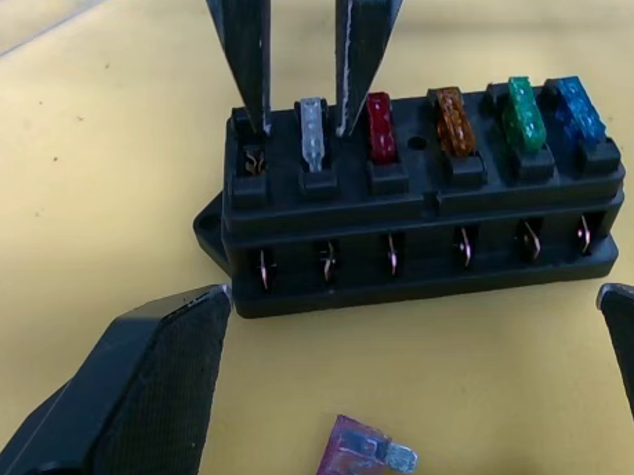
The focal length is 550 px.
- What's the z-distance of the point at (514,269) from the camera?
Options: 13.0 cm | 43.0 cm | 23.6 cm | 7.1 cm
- 13.0 cm
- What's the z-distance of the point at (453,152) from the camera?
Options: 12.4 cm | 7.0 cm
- 12.4 cm
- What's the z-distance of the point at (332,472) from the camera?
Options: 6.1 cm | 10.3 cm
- 10.3 cm
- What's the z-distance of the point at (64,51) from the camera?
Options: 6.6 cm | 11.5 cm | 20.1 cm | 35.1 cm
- 20.1 cm
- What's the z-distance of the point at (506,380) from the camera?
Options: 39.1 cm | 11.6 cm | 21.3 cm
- 11.6 cm
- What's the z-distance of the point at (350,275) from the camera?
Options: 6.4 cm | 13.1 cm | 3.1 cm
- 13.1 cm
